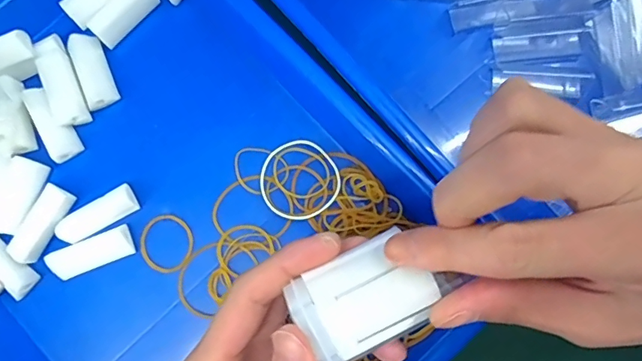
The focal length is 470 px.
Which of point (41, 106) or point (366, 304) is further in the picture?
point (41, 106)

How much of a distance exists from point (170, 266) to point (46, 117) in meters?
0.116

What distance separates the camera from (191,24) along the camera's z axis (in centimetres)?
29.7

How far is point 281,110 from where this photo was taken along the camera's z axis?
11.51 inches

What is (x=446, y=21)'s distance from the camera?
305 mm

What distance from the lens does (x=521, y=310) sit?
17.0 cm

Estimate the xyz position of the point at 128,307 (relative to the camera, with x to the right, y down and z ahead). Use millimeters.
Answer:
(-113, 75, 272)

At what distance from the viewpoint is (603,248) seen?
0.484ft

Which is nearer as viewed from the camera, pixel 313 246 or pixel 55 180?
pixel 313 246

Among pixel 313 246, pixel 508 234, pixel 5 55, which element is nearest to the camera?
pixel 508 234

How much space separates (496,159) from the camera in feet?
0.472

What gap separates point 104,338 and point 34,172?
0.108 meters

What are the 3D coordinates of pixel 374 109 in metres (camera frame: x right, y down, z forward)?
(0.030, -0.041, 0.269)

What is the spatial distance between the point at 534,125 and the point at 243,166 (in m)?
0.175

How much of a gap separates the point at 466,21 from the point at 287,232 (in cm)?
17.4

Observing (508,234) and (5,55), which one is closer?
(508,234)

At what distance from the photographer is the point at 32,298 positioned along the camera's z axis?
0.885 feet

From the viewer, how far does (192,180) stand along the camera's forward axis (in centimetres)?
28.3

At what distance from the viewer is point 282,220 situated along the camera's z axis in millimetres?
278

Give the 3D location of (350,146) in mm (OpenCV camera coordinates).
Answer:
(18, -21, 286)

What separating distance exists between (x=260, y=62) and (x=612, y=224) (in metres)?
0.213

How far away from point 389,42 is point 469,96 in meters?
0.061

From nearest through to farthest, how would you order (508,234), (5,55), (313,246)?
(508,234) < (313,246) < (5,55)
